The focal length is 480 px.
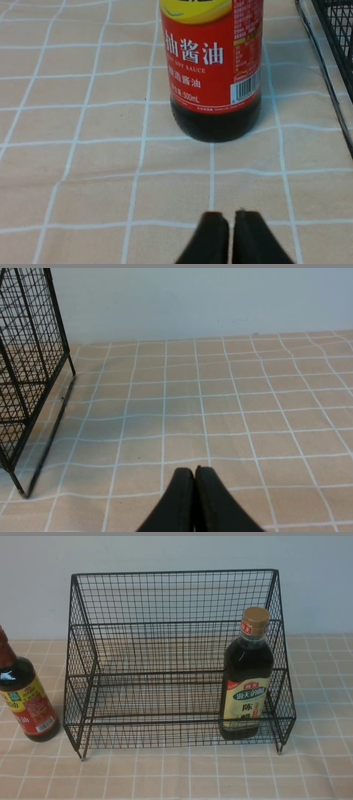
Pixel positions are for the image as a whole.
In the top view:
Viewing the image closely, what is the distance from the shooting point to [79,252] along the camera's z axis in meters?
0.279

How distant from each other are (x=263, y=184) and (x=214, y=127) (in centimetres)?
5.1

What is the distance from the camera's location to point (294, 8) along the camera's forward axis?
1.506 feet

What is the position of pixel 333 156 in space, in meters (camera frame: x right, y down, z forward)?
(0.104, 0.016, 0.315)

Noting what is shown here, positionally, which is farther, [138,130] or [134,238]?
[138,130]

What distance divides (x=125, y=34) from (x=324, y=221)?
0.843 ft

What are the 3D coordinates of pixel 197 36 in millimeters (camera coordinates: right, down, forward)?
(12, -55, 275)

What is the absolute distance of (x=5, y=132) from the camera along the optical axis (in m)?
0.360

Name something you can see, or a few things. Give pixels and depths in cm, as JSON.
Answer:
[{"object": "table", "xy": [10, 142], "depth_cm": 35.2}]

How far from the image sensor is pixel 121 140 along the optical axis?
343mm

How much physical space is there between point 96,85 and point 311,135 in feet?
0.572

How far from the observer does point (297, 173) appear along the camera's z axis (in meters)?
0.307

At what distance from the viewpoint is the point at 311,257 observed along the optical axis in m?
0.263

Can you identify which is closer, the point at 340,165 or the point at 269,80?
the point at 340,165

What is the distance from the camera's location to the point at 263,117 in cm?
34.8

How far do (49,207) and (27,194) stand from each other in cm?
1.9

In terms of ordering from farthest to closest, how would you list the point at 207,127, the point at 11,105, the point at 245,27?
the point at 11,105 → the point at 207,127 → the point at 245,27

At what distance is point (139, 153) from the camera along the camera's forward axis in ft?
1.089
